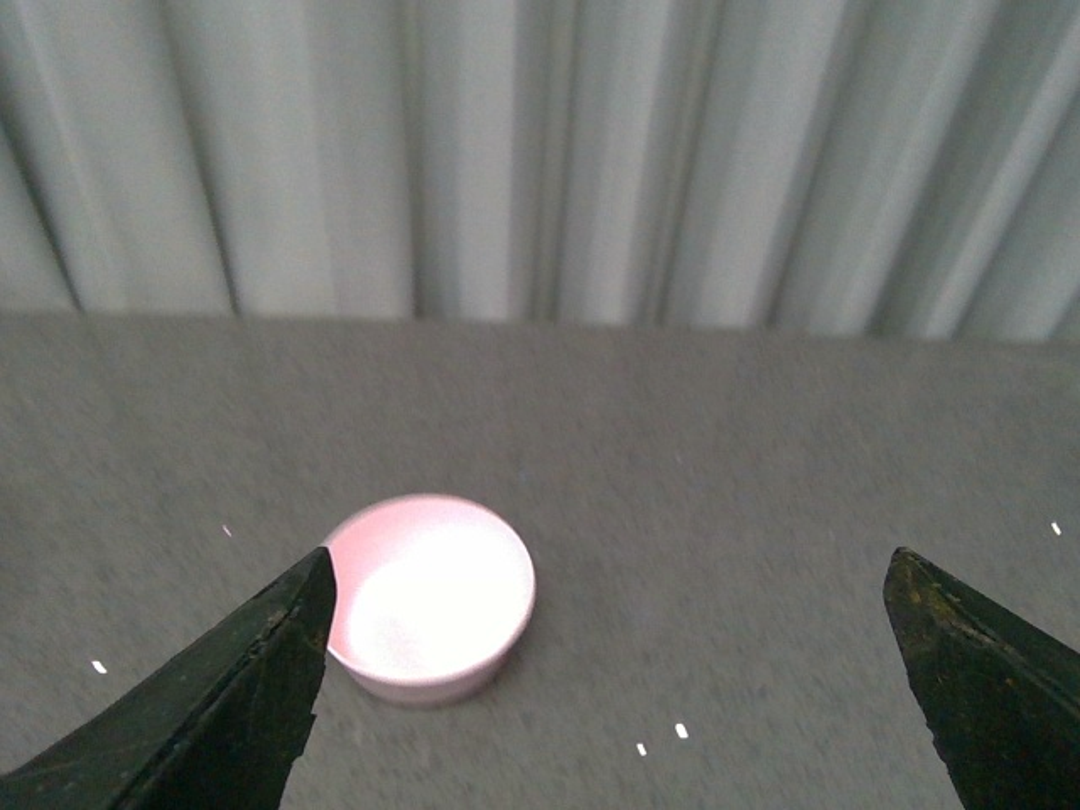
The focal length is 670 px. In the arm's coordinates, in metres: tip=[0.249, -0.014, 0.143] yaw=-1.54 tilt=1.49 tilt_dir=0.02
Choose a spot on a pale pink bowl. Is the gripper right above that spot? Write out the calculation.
Pale pink bowl: pixel (432, 572)
Going straight down, the gripper lands: below the image
Gap right in the image ≈ -0.064 m
Gap up in the image ≈ 0.225 m
Image right, in the arm's axes = (cos(yaw), sin(yaw)) = (cos(-1.54), sin(-1.54)) = (0.031, -1.000)
Image up, in the arm's axes = (-sin(yaw), cos(yaw)) = (1.000, 0.031)
Move = gap right × image right + gap up × image up = -0.064 × (0.031, -1.000) + 0.225 × (1.000, 0.031) = (0.223, 0.071) m
Target = tip + move = (0.249, -0.014) + (0.223, 0.071) = (0.472, 0.057) m
Length of the move = √(0.223² + 0.071²) = 0.234 m
Lined up (within 0.02 m)? 0.234 ≥ 0.02, so no
